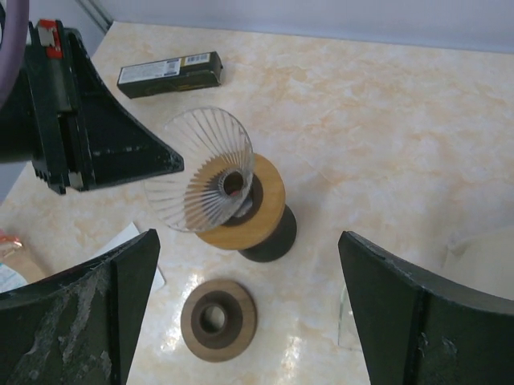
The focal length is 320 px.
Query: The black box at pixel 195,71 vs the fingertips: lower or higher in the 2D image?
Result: The black box at pixel 195,71 is higher in the 2D image.
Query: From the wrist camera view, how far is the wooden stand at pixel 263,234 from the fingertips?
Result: I'd put it at 13.7 centimetres.
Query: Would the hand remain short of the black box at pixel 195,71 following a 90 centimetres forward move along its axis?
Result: nope
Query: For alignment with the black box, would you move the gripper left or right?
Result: Should be left.
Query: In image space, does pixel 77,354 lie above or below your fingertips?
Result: In the picture, pixel 77,354 is below the fingertips.
